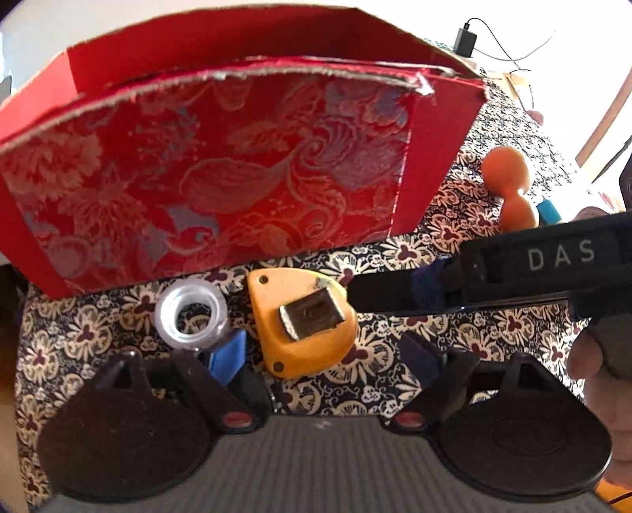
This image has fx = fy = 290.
(1) Which has the larger distance to the camera, pixel (x=145, y=356) or pixel (x=444, y=191)?
Solution: pixel (x=444, y=191)
(2) Which has the larger distance to the camera, pixel (x=380, y=128) or pixel (x=545, y=416)?
Solution: pixel (x=380, y=128)
(3) Which has the larger distance to the camera, pixel (x=226, y=257) or pixel (x=199, y=152)?
Solution: pixel (x=226, y=257)
(4) How much distance separates the camera from pixel (x=397, y=40), in centimetres?
Solution: 16.8
(5) Please estimate how far pixel (x=199, y=152) lies from pixel (x=397, y=40). Measure in centimetres.
Solution: 17.2
